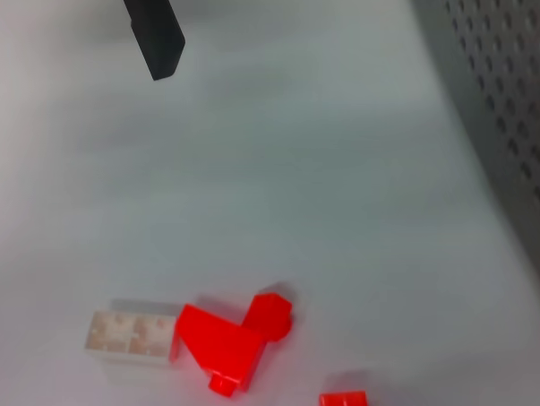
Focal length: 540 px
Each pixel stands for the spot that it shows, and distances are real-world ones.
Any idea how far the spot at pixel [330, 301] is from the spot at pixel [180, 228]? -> 6.9 cm.
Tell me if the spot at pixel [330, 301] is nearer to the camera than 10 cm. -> No.
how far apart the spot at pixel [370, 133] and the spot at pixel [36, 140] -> 15.3 cm.
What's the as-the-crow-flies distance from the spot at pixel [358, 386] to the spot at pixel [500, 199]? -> 9.1 cm.
